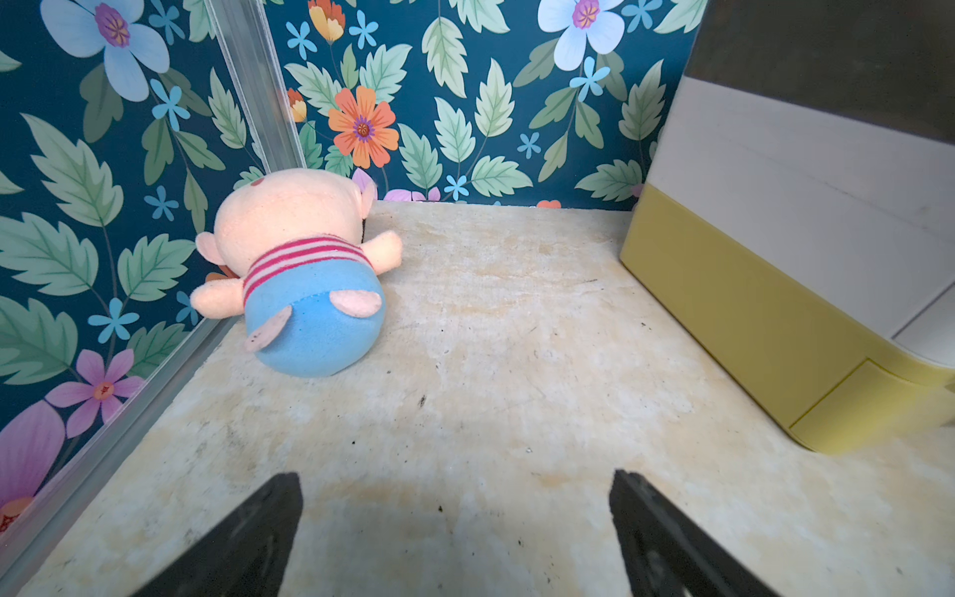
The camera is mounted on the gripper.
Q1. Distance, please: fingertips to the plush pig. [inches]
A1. 5.6 inches

